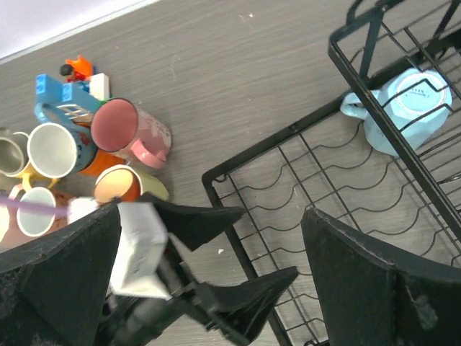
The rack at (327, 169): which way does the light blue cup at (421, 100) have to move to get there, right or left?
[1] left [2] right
[1]
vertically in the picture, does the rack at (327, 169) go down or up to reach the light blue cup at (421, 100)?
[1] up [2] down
[1]
